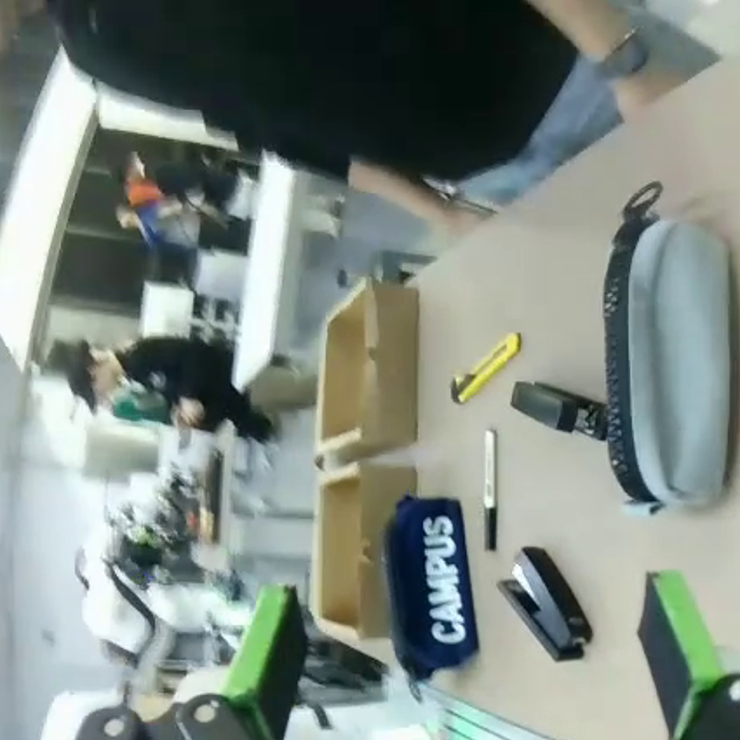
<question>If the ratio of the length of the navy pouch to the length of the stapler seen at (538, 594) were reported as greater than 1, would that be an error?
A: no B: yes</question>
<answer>A: no</answer>
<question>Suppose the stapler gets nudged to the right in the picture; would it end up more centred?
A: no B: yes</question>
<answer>A: no</answer>
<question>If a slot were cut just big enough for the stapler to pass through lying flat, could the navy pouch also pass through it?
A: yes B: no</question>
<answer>B: no</answer>
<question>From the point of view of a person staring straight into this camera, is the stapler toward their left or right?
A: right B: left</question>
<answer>B: left</answer>
